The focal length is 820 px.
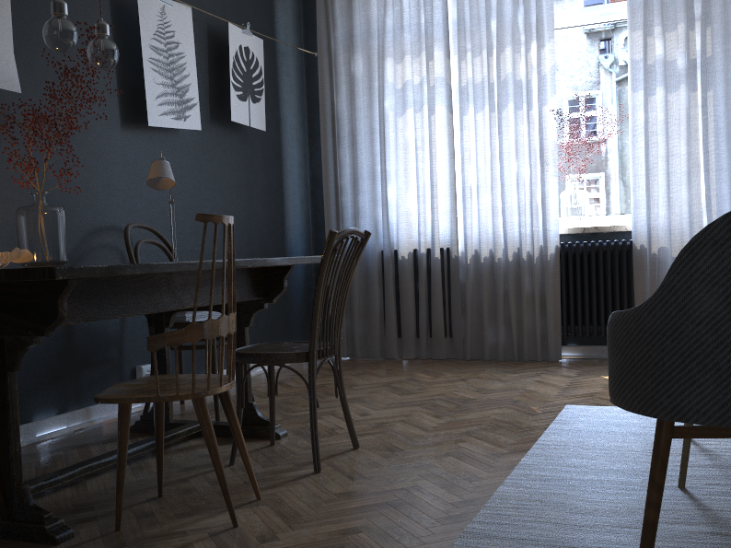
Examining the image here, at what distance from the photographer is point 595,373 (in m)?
4.56

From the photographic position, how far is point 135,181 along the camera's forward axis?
13.5 feet

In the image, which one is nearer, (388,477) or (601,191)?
(388,477)

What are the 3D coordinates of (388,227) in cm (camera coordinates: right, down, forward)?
(15, -32, 550)

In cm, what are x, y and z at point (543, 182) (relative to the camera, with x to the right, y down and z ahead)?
(110, -56, 507)

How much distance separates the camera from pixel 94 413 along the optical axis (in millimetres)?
3734

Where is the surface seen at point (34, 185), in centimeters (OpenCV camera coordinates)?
(-128, -34, 317)

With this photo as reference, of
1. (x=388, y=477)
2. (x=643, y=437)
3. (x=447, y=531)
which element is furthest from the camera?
(x=643, y=437)

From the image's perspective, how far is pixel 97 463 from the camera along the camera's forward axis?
2.75 meters

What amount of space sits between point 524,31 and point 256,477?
11.6 ft

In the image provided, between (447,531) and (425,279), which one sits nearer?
(447,531)

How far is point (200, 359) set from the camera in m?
4.58

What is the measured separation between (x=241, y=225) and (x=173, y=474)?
97.4 inches

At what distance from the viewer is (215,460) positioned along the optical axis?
7.21ft

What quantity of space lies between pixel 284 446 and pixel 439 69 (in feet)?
10.2

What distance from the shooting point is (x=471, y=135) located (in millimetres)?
5273

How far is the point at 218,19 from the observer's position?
4873mm

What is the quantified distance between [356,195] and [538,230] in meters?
1.27

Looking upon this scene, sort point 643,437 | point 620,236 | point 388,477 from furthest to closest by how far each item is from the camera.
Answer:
point 620,236 → point 643,437 → point 388,477

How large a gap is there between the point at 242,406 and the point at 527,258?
2.76 meters

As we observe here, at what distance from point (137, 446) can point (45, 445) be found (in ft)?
1.96

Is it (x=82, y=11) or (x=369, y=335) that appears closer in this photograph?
(x=82, y=11)

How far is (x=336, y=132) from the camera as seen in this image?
5.65 metres
